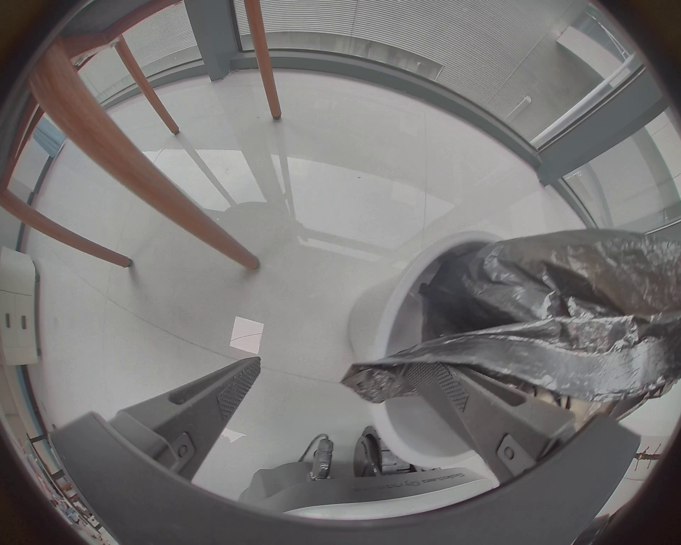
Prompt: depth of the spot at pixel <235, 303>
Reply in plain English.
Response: In this image, the depth of the spot at pixel <235, 303> is roughly 336 millimeters.

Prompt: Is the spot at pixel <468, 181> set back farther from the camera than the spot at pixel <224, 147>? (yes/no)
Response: Yes

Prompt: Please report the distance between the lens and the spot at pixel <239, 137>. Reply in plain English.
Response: The spot at pixel <239, 137> sits 390 millimeters from the camera.

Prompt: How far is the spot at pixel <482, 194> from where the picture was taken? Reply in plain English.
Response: From the lens, the spot at pixel <482, 194> is about 451 millimeters away.

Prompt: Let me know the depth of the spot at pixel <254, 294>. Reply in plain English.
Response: As far as I can tell, the spot at pixel <254, 294> is 343 millimeters from the camera.

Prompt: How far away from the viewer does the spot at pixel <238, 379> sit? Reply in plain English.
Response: The range from the camera to the spot at pixel <238, 379> is 74 millimeters.

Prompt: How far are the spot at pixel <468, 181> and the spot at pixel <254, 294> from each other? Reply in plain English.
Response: From the spot at pixel <468, 181> to the spot at pixel <254, 294> it is 650 millimeters.

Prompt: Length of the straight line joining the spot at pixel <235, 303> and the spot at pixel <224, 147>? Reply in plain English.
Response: Measured in 3D, the distance from the spot at pixel <235, 303> to the spot at pixel <224, 147> is 410 millimeters.

